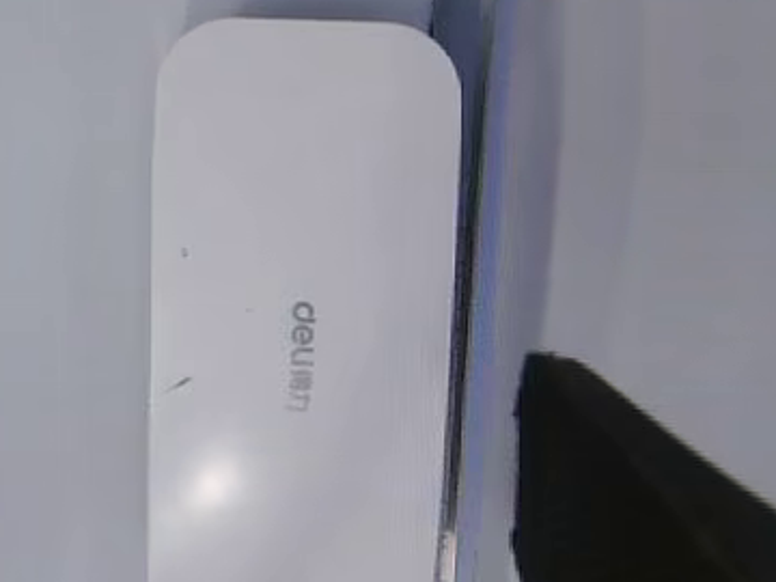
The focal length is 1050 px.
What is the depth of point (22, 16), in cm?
23.4
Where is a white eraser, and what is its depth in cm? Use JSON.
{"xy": [305, 134], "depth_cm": 21.3}
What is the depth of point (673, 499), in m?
0.088
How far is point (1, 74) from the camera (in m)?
0.237
